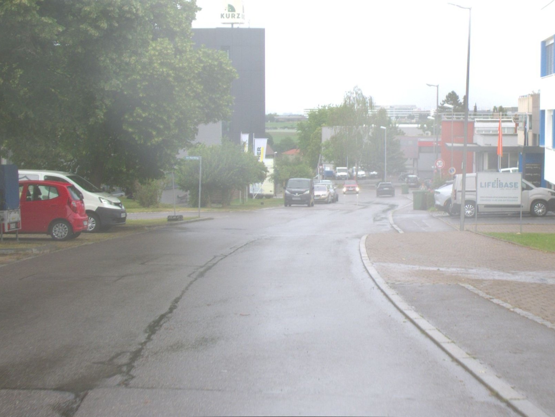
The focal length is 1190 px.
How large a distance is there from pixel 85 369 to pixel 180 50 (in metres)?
25.3

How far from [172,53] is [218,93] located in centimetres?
459

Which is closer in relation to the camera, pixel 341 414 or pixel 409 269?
pixel 341 414

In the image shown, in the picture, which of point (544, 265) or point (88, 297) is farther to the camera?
point (544, 265)

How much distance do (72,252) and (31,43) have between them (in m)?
4.54

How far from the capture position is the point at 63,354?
10.7 m

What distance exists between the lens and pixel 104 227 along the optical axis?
3516 cm

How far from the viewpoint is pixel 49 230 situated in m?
30.3

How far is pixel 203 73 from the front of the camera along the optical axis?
3477cm

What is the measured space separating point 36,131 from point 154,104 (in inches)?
336

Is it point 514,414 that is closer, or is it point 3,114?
point 514,414

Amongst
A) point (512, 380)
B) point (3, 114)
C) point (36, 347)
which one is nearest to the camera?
point (512, 380)

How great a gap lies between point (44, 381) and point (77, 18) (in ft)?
57.2

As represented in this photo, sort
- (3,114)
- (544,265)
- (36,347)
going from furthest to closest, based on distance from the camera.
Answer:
(3,114), (544,265), (36,347)

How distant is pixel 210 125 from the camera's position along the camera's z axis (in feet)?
128

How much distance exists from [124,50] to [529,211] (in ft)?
85.7

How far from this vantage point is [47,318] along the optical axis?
44.8 feet

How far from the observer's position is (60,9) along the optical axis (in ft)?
84.2

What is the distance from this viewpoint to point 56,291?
1704 cm

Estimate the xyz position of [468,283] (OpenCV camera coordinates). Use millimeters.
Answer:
(3043, 1190, 18916)

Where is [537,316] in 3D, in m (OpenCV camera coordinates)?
(3.05, 1.25, 13.93)

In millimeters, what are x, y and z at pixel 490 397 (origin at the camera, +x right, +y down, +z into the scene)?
(1634, 1436, 9105)

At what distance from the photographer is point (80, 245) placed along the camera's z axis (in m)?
29.4
